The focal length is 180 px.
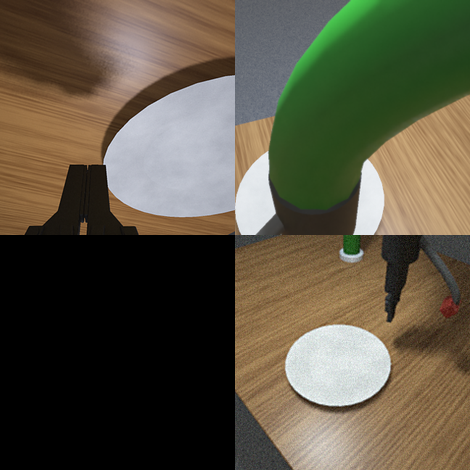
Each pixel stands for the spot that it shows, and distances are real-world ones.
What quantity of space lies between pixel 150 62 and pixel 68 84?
72 mm

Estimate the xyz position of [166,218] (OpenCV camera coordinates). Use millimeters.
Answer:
(86, 180, 321)

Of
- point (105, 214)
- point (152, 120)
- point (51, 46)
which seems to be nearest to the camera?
point (105, 214)

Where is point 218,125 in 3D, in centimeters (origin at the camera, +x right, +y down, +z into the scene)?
(10.1, 0.9, 18.6)

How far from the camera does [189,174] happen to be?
9.23 inches

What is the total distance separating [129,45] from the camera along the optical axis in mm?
138

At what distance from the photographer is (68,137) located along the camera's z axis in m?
0.193

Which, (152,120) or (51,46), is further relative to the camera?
(152,120)

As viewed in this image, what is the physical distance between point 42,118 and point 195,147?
0.169 m

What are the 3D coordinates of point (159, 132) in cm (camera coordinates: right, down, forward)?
(4.3, 1.5, 18.6)

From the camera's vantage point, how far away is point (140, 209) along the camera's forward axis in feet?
0.844

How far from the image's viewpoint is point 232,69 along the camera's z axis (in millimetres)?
154

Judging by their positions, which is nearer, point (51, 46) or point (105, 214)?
point (105, 214)

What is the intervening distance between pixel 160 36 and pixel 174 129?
93 mm

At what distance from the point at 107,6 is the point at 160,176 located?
0.201 meters

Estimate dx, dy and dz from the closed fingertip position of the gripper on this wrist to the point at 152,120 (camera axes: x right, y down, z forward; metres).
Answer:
(0.051, -0.032, 0.049)

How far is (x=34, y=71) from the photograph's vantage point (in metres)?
0.146

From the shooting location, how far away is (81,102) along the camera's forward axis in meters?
0.167

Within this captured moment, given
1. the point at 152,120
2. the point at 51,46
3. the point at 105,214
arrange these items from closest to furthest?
the point at 105,214, the point at 51,46, the point at 152,120

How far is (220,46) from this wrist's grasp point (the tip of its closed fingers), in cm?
13.5

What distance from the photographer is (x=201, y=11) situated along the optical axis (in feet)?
0.416

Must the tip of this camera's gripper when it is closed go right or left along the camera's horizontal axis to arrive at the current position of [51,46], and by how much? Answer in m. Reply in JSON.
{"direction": "left", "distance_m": 0.032}

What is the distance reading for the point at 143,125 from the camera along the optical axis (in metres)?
0.168

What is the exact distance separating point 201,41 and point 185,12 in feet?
0.085

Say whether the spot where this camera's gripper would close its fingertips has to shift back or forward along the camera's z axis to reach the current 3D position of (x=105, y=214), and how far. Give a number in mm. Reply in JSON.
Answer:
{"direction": "back", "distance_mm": 26}

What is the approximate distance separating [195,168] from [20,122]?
0.696 ft
